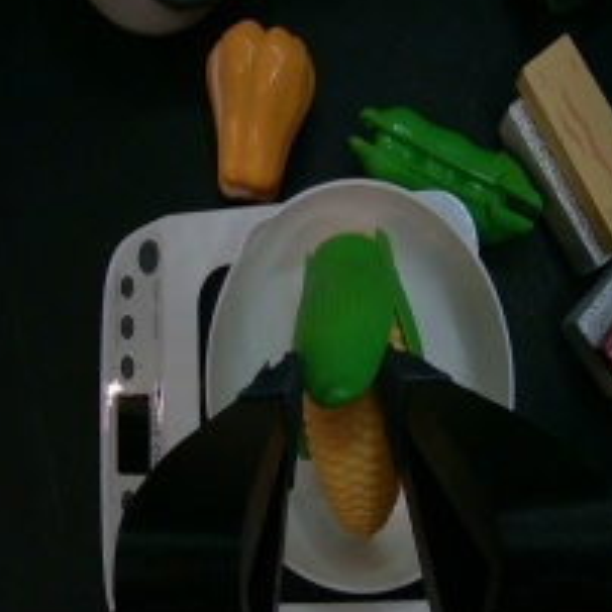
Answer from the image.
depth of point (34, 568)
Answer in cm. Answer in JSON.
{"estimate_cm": 26.0}

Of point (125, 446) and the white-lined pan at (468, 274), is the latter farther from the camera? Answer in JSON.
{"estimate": false}

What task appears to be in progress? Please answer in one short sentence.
The gripper appears to be placing a toy ear of corn into a pan or lifting it out.

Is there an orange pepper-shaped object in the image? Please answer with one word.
Yes

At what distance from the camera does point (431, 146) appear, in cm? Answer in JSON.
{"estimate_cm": 22.5}

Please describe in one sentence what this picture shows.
A black two-fingered gripper holds a toy ear of corn with green husks over a white pan on a white appliance resembling a toy stove, with other toy food items lying on a dark surface nearby.

